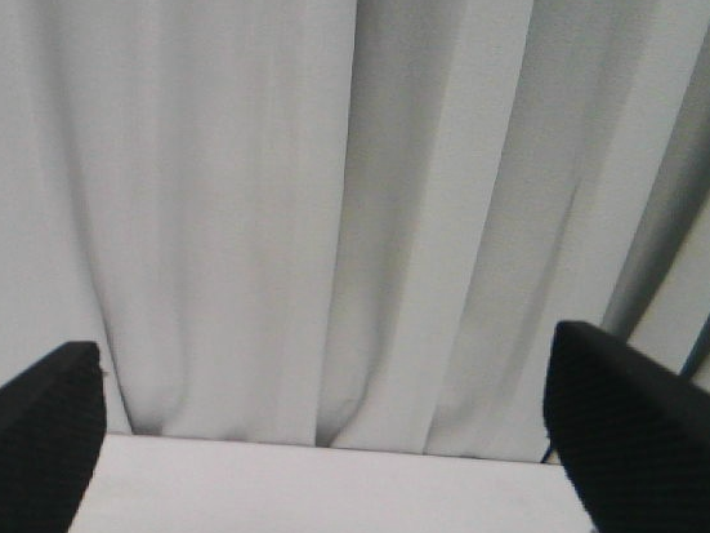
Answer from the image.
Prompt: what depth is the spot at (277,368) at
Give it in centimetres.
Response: It's about 53.8 cm away.

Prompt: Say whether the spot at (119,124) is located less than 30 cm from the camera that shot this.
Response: No.

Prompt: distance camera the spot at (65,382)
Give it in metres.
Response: 0.089 m.

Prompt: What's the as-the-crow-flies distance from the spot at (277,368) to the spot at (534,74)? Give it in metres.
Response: Around 0.306 m.

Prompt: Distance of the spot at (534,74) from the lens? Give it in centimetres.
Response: Looks like 42.2 cm.

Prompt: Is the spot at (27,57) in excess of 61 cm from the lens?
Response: No.

